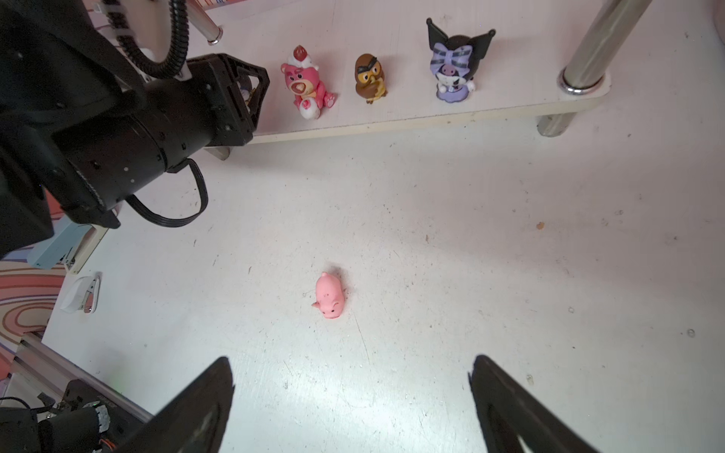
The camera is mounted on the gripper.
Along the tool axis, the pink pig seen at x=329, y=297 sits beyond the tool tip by 7 inches.
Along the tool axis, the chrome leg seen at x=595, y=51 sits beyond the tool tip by 6 inches.
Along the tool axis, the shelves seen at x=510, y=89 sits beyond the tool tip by 8 inches.
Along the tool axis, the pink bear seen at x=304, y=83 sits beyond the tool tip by 10 inches.
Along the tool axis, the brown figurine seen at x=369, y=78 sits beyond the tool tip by 9 inches.
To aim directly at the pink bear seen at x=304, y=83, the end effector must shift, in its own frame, up.
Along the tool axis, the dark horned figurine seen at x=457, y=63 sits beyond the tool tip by 7 inches.
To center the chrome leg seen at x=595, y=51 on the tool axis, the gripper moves 7 inches right and 4 inches up.
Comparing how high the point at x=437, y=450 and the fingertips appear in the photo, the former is lower.
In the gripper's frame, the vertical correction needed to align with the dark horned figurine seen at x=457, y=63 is 4 inches up.
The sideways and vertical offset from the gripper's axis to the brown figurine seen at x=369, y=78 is 1 inch right and 4 inches up.
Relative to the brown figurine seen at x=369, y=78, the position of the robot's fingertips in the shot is lower.
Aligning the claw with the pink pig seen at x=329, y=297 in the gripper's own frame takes 1 inch left and 4 inches down.
